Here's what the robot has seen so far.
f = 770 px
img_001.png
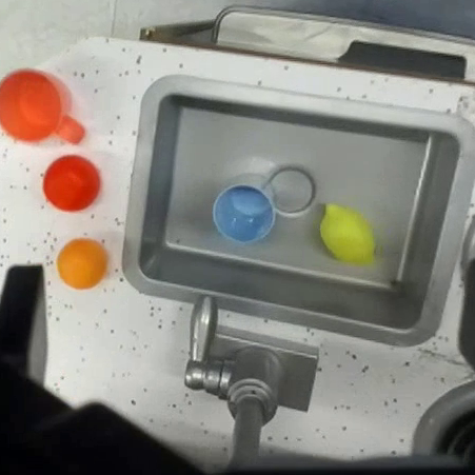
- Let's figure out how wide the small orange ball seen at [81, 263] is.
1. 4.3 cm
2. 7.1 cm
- 1.
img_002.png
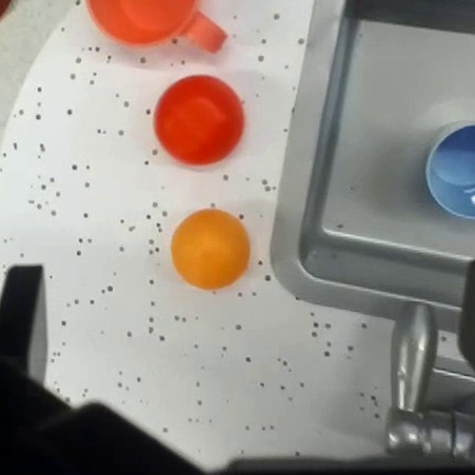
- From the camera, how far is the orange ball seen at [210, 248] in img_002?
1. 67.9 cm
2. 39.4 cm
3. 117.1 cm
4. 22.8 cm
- 2.
